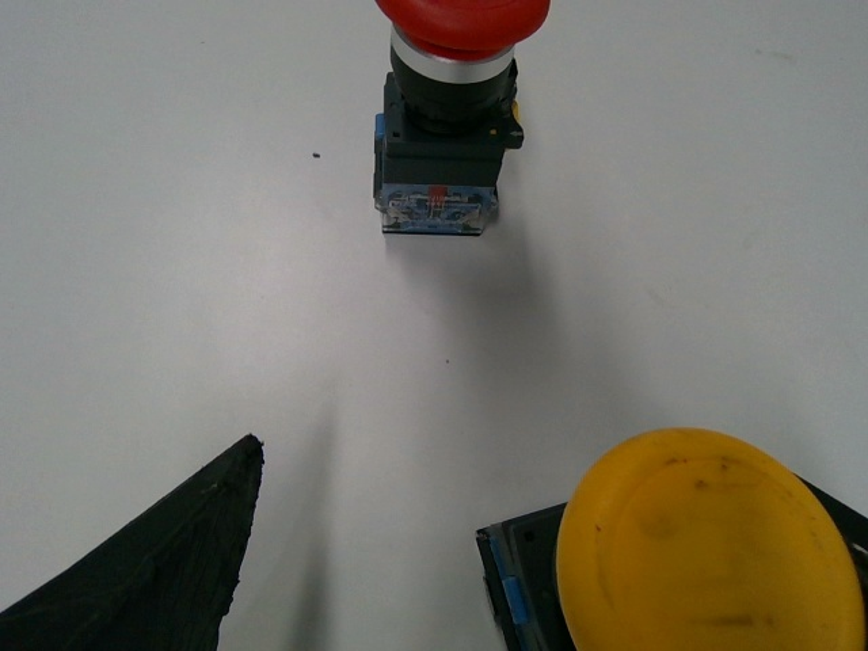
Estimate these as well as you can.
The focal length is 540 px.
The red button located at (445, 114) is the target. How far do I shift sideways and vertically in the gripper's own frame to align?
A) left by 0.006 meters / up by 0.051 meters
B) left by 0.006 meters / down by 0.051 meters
A
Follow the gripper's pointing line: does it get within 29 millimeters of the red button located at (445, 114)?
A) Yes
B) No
B
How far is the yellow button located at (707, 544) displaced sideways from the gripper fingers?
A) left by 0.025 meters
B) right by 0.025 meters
B
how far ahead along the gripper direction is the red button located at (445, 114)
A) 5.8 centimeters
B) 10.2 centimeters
A
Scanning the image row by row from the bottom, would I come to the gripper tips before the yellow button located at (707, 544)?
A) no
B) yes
A
